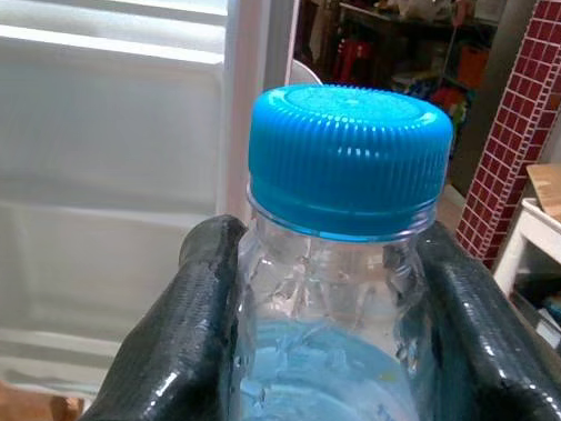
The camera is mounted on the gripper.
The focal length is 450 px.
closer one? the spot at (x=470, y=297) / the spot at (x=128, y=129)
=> The spot at (x=470, y=297)
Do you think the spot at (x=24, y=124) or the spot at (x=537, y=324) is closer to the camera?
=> The spot at (x=24, y=124)
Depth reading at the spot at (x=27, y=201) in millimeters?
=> 574 mm
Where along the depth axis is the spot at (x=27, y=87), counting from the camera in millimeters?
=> 526 mm
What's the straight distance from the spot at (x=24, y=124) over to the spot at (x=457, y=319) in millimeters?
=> 615 mm
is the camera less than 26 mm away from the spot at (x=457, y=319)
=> No
